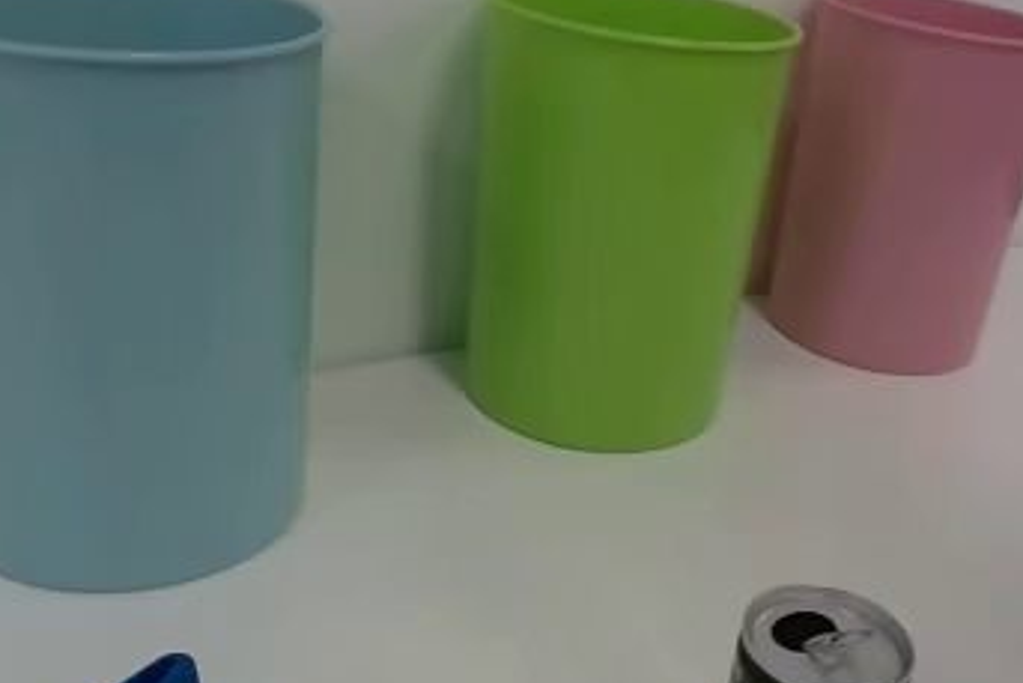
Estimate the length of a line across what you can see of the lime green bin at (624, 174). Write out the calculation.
Actual size ≈ 14.4 cm
Endpoints: (479, 198), (751, 237)
Apparent size = √((751 - 479)² + (237 - 198)²) = 275 px
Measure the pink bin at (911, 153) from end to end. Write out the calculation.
Actual size ≈ 25.5 cm
Endpoints: (839, 360), (950, 1)
Apparent size = √((950 - 839)² + (360 - 1)²) = 376 px
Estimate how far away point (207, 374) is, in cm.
45.2
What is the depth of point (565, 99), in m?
0.550
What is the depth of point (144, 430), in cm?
44.7
